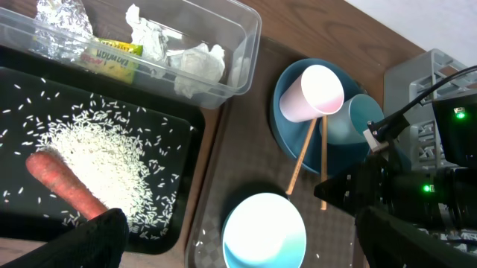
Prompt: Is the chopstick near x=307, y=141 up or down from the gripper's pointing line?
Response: down

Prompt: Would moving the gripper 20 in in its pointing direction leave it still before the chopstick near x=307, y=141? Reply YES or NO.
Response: NO

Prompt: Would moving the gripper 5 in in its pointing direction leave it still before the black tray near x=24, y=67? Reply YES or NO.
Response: YES

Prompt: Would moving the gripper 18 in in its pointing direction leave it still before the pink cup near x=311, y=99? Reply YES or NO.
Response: NO

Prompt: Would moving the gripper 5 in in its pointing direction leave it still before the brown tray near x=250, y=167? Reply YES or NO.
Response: YES

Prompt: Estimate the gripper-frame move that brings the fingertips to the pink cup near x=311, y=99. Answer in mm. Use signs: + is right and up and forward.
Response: +105, -37, +270

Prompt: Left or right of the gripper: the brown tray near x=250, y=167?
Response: right

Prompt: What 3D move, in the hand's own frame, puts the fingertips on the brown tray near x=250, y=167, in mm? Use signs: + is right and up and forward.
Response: +17, -140, +246

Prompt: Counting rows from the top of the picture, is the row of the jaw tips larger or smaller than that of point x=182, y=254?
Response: smaller

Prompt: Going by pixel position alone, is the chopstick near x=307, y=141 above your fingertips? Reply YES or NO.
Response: YES

